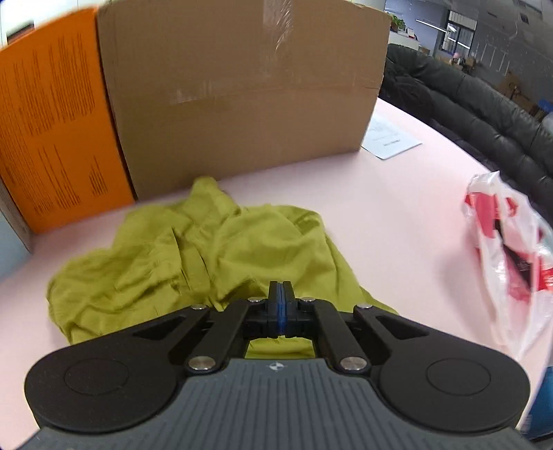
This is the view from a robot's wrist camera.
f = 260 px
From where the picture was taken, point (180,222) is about 22.6 cm away.
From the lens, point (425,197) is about 32.5 cm away.
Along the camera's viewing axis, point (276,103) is 26.0 cm out.
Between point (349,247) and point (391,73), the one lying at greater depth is point (391,73).
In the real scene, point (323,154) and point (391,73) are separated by 133.8 cm, point to point.
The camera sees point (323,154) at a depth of 33.8 cm.
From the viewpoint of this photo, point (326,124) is 30.5 cm away.
